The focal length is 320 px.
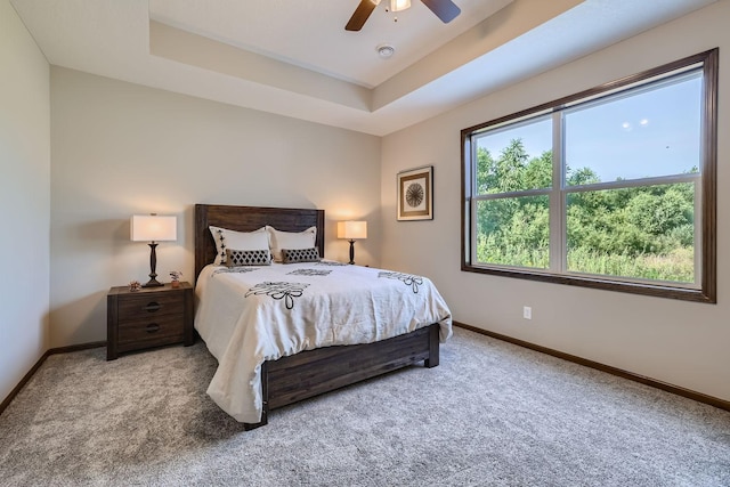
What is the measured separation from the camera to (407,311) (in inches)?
97.2

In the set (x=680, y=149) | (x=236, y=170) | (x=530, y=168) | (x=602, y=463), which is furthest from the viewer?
(x=236, y=170)

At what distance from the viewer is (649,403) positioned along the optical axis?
6.86ft

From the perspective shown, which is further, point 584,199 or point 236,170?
point 236,170

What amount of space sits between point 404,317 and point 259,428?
120 centimetres

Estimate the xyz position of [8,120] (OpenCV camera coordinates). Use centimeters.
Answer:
(-232, -80, 209)

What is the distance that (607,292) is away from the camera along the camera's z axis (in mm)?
2576

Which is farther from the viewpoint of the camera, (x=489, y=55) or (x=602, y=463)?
(x=489, y=55)

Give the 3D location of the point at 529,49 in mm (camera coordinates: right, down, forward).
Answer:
(1335, -1571, 2596)

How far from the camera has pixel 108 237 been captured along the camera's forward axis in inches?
124

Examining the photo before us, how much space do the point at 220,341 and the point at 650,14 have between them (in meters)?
3.74

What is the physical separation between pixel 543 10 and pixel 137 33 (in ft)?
9.96

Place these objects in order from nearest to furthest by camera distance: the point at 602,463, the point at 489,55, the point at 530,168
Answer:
the point at 602,463
the point at 489,55
the point at 530,168

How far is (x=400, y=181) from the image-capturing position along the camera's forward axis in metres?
4.65

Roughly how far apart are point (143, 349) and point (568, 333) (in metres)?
3.86

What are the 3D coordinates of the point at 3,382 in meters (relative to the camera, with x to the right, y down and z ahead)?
(-2.26, 0.87, 2.00)

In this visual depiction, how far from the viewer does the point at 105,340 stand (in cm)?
315

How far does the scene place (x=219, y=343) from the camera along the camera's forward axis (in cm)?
232

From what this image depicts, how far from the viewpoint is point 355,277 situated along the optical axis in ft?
8.50

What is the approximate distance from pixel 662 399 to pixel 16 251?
14.8 ft

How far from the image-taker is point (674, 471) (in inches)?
58.8

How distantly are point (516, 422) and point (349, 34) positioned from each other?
3.25 metres

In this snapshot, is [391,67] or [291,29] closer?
[291,29]
